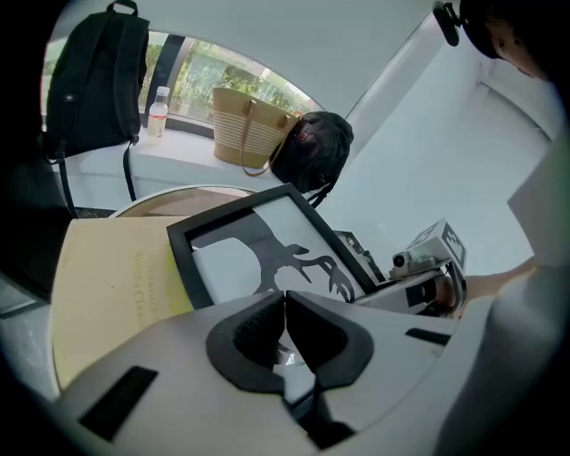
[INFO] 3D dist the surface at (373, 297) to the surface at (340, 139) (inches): 21.4
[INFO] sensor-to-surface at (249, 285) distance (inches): 4.8
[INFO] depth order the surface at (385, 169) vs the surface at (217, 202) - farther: surface at (385, 169)
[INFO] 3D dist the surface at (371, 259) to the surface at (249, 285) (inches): 71.1
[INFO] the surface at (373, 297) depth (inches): 4.2
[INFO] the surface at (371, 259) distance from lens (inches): 58.6
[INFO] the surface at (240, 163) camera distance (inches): 20.5
